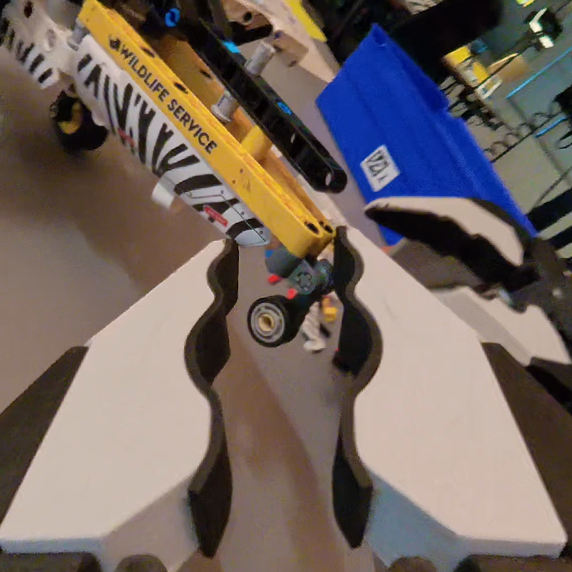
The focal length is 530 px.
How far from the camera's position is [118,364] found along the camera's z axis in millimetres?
89

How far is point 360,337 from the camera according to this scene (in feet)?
0.335

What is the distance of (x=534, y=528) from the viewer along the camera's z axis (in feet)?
0.212

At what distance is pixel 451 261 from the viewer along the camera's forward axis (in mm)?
233

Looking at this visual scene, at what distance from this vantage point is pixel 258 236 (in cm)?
14.8

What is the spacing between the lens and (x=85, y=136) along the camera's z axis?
0.847 feet

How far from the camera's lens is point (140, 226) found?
0.272 m
